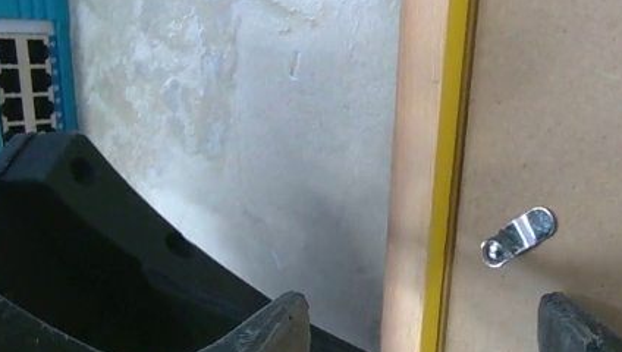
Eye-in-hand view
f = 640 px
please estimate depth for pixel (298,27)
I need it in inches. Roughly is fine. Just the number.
9
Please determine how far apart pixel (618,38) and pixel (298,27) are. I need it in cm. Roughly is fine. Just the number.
11
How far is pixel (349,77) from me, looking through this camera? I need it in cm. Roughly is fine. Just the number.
20
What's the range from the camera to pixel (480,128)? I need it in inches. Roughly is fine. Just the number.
6
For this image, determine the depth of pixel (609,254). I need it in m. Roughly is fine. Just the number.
0.14
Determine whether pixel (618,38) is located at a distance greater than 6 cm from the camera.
yes
